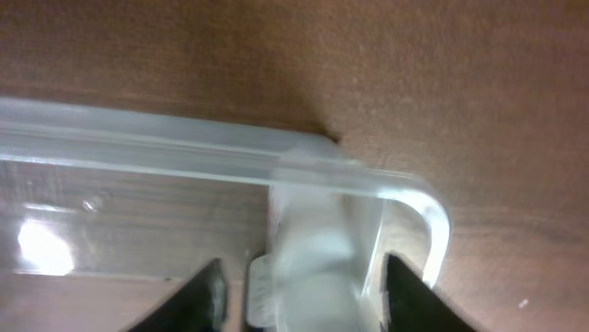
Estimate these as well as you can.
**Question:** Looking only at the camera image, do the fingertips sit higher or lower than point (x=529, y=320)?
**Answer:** higher

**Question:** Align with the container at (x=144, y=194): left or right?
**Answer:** left

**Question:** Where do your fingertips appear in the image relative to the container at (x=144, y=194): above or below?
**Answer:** below

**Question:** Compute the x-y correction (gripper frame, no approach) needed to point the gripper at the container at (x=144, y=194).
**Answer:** left 9.2 cm and down 2.1 cm

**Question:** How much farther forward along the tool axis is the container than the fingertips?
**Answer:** 8.7 cm

